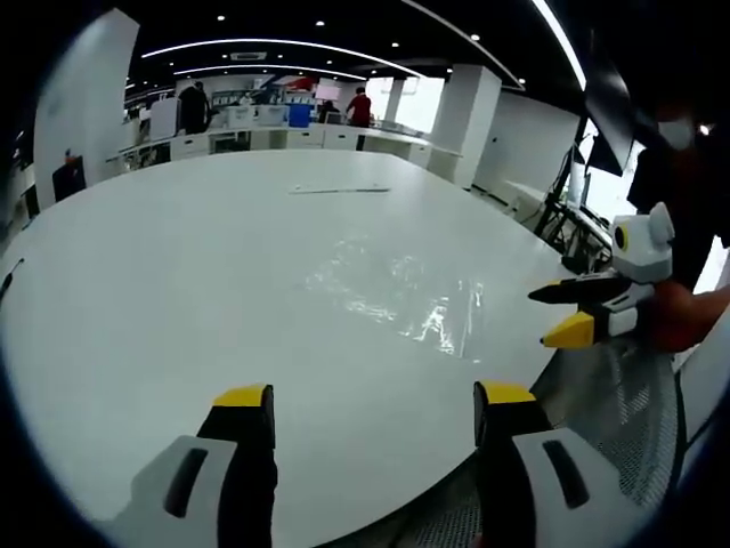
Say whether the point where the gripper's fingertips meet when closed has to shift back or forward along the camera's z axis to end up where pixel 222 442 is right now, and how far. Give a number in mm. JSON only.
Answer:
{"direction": "back", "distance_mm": 70}

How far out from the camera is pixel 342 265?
13.61 inches

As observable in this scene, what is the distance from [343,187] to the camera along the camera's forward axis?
2.047 ft

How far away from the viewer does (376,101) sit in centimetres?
554.8

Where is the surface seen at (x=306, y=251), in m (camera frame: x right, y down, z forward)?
(-0.098, -0.036, 0.354)

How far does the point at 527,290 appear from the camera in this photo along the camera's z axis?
0.406 m

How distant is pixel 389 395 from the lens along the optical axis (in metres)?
0.203

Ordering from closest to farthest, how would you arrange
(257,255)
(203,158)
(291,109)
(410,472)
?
(410,472), (257,255), (203,158), (291,109)

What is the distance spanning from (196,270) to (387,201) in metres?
0.473

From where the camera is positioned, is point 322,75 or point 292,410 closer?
point 292,410

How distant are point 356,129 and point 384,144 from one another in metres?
0.591

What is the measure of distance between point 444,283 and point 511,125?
5296 millimetres

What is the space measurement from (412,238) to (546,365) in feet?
1.090

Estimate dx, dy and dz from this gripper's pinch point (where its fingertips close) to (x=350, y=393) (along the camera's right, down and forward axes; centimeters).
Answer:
(-1.6, 5.5, 7.4)

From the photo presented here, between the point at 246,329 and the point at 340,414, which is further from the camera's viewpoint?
the point at 246,329

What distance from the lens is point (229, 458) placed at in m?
0.048

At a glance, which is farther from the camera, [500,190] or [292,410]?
[500,190]

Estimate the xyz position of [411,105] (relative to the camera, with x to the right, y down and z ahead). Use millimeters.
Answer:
(981, -4163, 4815)

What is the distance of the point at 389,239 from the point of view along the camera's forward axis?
1.437ft

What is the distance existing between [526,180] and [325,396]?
5.118 m

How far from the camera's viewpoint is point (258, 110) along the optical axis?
1852 mm

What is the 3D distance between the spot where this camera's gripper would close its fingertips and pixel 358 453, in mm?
97

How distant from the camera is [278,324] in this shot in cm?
24.0

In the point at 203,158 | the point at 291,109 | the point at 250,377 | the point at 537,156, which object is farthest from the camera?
the point at 537,156

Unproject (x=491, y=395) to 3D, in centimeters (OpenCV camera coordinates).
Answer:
(5.3, 5.4, 8.9)

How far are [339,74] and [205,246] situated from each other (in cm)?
743.4

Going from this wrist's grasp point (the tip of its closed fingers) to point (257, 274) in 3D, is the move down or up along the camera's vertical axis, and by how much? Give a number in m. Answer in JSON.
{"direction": "up", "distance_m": 0.051}
